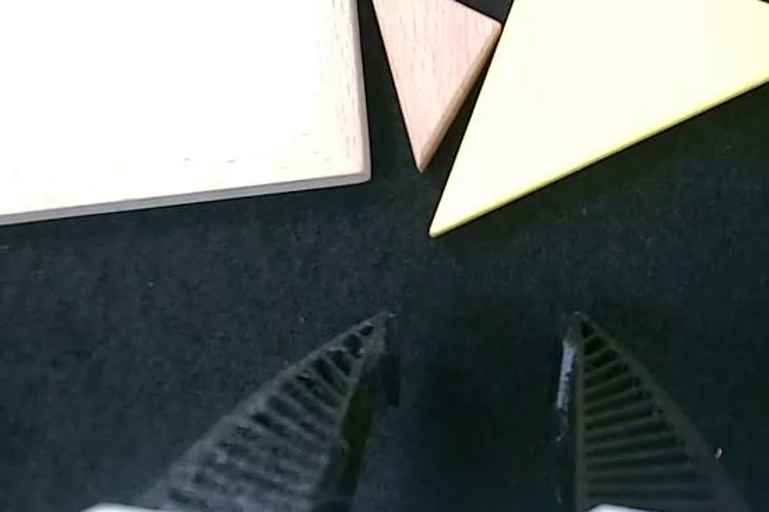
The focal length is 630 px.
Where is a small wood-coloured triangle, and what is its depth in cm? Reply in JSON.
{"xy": [424, 50], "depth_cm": 13.7}
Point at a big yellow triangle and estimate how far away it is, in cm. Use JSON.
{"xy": [613, 80], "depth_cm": 13.0}
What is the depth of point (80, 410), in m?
0.136
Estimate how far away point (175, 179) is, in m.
0.133
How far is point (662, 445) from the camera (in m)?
0.092
